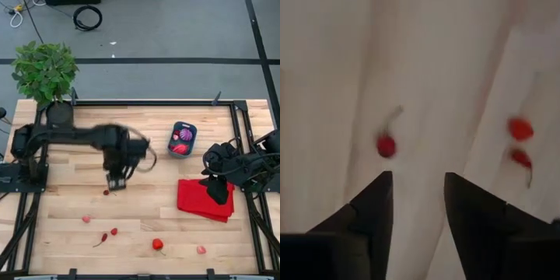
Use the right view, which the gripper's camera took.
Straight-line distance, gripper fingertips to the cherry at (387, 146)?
The separation between the fingertips and the cherry at (387, 146) measures 0.149 m.

